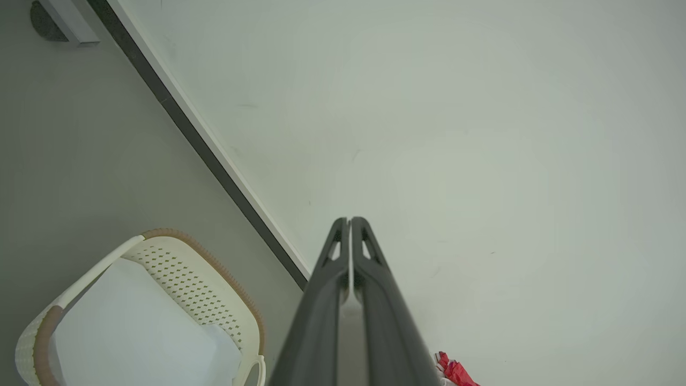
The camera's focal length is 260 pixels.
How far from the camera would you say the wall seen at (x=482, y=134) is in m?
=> About 0.561 meters
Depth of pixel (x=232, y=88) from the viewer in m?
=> About 0.577 meters
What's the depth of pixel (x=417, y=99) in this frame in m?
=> About 0.541 meters
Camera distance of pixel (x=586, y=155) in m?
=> About 0.551 meters
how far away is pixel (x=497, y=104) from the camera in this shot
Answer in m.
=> About 0.527 meters
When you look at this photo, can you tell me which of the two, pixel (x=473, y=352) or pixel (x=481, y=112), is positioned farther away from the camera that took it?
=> Pixel (x=473, y=352)
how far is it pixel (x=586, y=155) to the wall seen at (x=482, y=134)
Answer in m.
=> About 0.232 meters
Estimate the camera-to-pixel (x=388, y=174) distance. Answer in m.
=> About 0.635 meters
